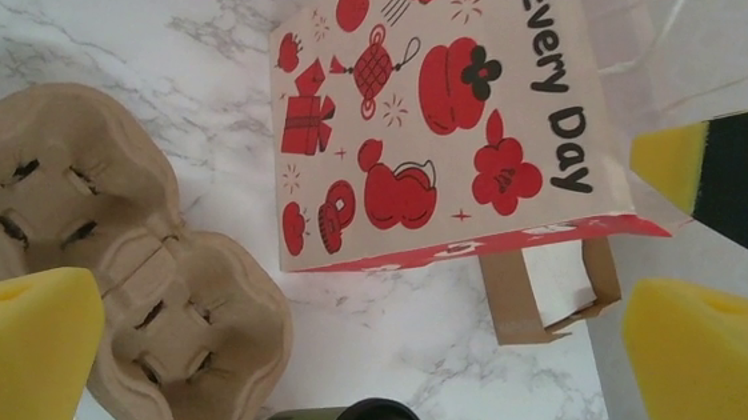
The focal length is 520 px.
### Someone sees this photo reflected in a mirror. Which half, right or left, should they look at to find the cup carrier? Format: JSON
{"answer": "right"}

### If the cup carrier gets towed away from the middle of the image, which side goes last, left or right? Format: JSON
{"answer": "right"}

